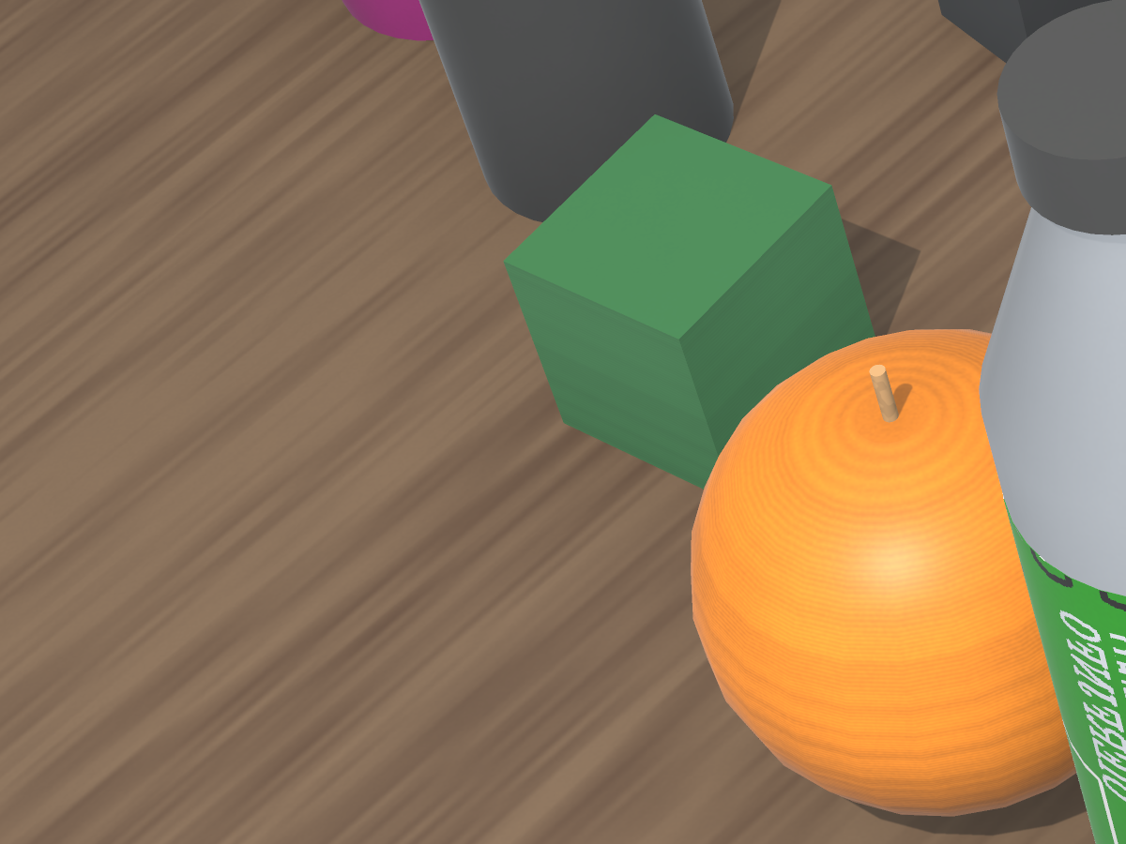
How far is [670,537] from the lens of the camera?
0.710 m

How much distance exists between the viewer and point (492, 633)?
2.313 feet

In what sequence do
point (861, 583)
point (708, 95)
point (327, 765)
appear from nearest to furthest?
point (861, 583) → point (327, 765) → point (708, 95)

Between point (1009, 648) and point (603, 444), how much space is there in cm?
14.4

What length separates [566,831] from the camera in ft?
2.196

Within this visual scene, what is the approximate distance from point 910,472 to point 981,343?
0.105 feet

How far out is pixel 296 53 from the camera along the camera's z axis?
0.834 m

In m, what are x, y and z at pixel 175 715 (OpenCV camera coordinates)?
(-0.069, 0.052, 0.711)

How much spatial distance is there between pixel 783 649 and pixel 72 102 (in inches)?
11.24

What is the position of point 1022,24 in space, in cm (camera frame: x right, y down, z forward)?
(8.7, -7.5, 75.7)

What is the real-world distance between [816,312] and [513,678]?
8.4cm

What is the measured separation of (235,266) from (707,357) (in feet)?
0.447

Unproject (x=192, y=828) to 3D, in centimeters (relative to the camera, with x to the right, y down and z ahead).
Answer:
(-6.4, 7.0, 69.1)

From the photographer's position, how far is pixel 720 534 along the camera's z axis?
24.56 inches

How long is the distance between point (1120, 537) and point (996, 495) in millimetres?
77

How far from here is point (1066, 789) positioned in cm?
64.8

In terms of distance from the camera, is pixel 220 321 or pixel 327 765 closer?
pixel 327 765

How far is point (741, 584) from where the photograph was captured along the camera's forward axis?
61.7 centimetres

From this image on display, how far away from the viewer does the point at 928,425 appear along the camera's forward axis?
61.1cm

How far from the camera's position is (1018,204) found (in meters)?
0.746

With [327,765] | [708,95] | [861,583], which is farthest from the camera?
[708,95]

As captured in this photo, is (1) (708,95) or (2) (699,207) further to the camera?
(1) (708,95)
